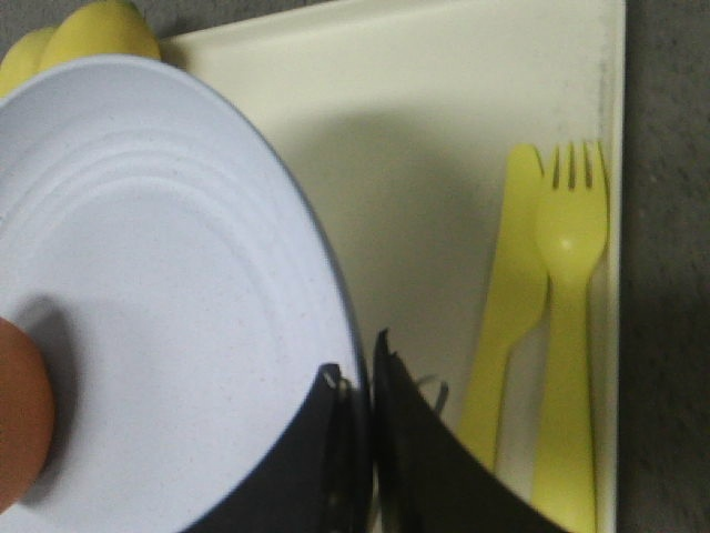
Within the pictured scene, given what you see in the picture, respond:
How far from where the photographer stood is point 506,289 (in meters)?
0.21

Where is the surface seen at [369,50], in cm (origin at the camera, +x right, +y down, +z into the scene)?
(0.9, -10.3, 27.9)

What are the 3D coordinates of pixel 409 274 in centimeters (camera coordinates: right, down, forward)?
(2.6, 0.9, 23.8)

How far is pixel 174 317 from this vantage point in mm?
158

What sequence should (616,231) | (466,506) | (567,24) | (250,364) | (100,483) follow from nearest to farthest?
(466,506) < (250,364) < (100,483) < (616,231) < (567,24)

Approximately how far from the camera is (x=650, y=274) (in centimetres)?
19.8

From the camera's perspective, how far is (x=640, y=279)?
199 millimetres

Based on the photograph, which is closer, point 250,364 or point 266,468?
point 266,468

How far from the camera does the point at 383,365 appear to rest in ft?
0.36

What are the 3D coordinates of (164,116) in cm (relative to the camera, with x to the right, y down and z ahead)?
(-4.9, -3.6, 14.4)

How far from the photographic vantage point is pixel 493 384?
207 millimetres

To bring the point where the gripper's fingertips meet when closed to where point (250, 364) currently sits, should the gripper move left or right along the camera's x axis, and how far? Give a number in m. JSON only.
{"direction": "left", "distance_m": 0.030}

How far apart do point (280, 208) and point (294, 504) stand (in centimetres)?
7.3

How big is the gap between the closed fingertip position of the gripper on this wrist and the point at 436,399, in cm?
11.1

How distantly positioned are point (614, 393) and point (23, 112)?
0.21 metres

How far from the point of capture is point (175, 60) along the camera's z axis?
0.34 meters

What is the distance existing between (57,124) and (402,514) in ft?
0.50

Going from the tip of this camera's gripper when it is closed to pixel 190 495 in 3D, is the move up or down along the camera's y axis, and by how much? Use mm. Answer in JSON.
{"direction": "down", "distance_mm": 34}

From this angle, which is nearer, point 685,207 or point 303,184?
point 685,207

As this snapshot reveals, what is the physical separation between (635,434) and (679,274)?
5.8 cm

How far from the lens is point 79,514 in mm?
167

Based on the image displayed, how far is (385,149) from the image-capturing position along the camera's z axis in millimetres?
261

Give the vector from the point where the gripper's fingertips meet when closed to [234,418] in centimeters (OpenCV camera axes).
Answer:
(-3.4, 1.2, 2.9)

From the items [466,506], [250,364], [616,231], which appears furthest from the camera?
[616,231]

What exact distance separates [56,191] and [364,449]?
0.456ft

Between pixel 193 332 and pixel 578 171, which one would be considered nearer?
pixel 193 332

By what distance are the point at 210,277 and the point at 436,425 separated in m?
0.09
